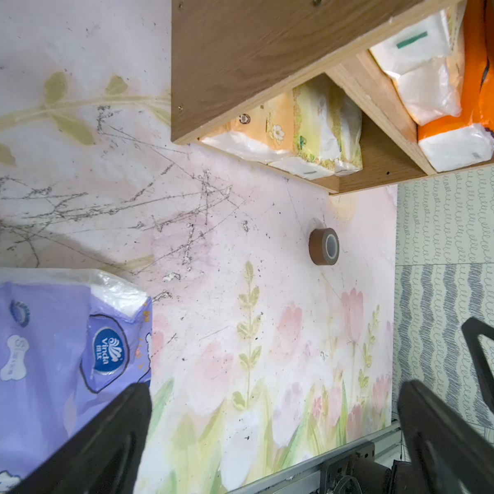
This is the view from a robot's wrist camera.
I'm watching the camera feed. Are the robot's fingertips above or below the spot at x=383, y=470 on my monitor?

above

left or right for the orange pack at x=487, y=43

right

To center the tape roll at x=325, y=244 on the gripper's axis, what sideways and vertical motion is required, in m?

right 0.079m; down 0.112m

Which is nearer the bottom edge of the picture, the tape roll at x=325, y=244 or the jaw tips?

the jaw tips

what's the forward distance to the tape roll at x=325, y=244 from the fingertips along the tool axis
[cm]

32.2cm

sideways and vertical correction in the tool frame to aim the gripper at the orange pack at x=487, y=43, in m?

right 0.219m; up 0.129m

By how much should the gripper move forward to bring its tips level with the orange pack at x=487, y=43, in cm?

27.6cm

